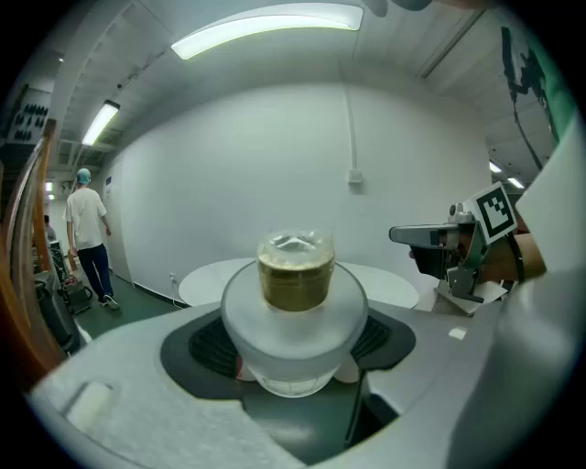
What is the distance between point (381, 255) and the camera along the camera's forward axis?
0.936 meters

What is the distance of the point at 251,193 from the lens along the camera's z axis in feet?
3.211

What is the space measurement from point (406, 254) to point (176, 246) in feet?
6.733

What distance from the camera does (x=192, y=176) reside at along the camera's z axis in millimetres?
1008

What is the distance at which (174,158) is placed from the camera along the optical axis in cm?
100.6

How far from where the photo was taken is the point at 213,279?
0.661 m

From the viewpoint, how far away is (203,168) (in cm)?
99.0

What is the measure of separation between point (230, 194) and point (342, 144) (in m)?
0.924

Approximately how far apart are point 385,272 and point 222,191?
131.5 centimetres

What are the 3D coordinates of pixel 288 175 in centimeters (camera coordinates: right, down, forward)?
(-3.5, -40.9, 93.7)

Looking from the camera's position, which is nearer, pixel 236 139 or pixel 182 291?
pixel 182 291

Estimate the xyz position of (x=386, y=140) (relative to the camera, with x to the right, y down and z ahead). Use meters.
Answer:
(0.717, -0.714, 0.829)

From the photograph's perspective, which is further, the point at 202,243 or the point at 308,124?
the point at 202,243

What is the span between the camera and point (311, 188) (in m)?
0.933

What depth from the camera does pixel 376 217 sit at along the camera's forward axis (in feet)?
2.988

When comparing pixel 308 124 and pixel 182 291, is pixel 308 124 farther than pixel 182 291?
Yes

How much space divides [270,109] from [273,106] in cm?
3.4
